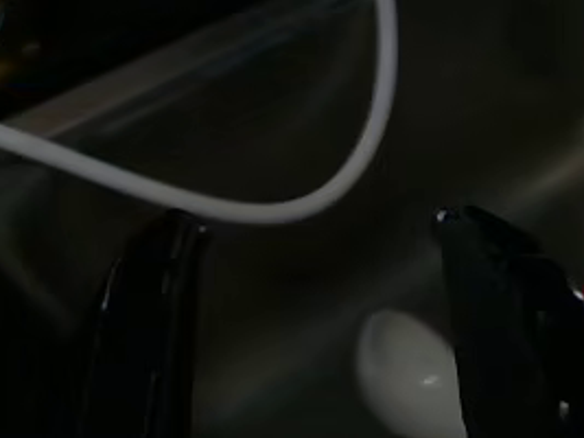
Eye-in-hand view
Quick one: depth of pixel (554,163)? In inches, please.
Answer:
about 24.2 inches
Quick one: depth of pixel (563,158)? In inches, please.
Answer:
about 24.3 inches
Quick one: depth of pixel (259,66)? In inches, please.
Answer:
about 18.7 inches
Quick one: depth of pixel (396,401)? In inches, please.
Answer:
about 18.2 inches
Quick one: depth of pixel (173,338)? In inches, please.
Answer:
about 3.4 inches
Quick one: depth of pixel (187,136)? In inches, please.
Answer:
about 18.1 inches
